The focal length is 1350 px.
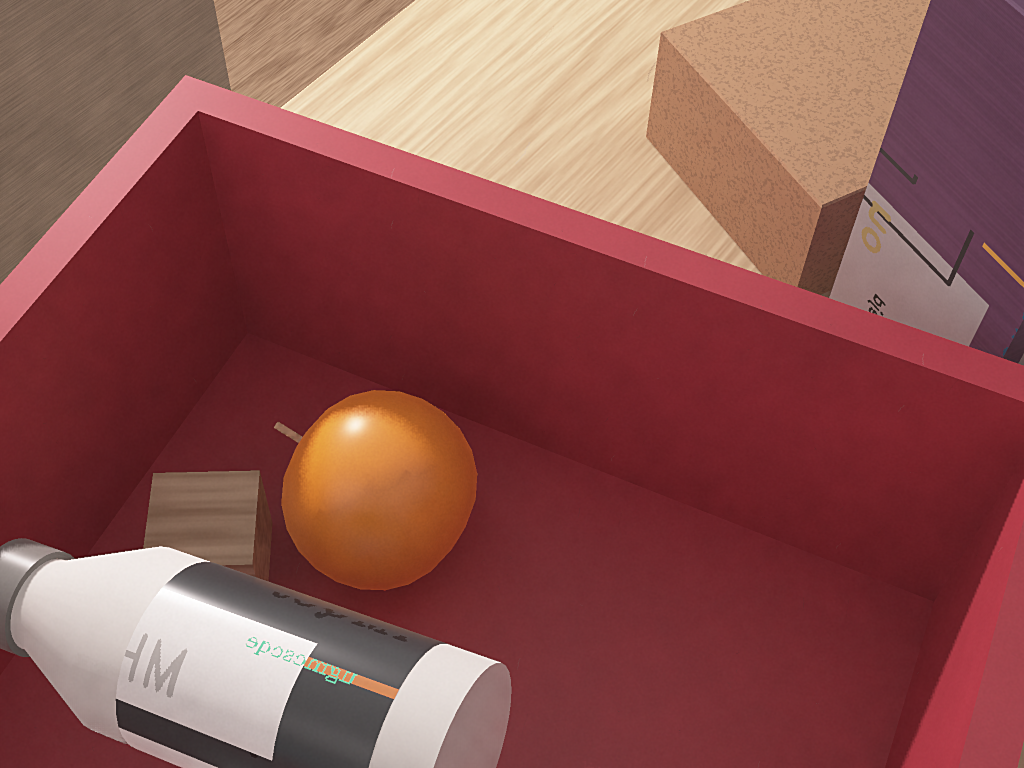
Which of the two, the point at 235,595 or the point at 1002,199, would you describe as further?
the point at 1002,199

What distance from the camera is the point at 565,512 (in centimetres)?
48.4

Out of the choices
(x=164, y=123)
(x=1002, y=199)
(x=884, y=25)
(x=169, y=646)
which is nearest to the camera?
(x=169, y=646)

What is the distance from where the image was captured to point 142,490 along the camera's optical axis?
1.593 ft

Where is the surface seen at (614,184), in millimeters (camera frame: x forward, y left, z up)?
(583, -44, 86)

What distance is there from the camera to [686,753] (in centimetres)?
43.4

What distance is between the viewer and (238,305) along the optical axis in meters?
0.512

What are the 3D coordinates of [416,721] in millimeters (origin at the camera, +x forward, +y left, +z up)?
(308, 22, -77)

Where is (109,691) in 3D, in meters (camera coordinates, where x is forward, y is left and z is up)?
(0.333, 0.100, -0.076)

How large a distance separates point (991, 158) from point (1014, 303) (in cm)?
4.3

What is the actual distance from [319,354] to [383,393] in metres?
0.083

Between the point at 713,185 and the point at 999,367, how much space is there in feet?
0.673

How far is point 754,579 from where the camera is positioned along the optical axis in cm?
47.1

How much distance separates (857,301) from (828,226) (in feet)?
0.222

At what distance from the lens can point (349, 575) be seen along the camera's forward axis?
43.1cm

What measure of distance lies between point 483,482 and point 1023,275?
0.668ft

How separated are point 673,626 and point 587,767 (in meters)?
0.058

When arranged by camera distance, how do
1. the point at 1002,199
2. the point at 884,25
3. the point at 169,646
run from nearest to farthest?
the point at 169,646 < the point at 1002,199 < the point at 884,25

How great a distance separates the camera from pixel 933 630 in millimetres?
441

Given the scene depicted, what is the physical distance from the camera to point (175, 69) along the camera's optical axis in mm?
1062

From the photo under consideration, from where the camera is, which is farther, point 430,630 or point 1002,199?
point 430,630

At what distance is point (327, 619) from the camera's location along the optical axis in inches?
13.09
